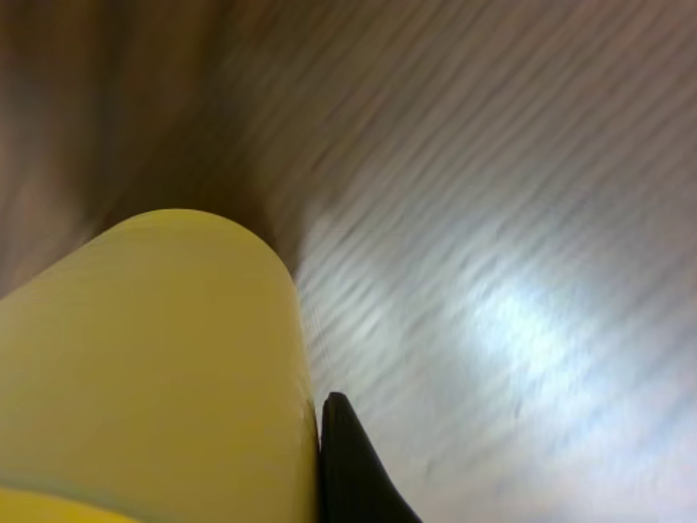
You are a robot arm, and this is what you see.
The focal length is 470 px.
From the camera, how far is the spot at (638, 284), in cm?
13.5
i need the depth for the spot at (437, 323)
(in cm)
14.2
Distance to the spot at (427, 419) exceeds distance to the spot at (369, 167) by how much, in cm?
3.9
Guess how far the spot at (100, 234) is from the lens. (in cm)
12.0
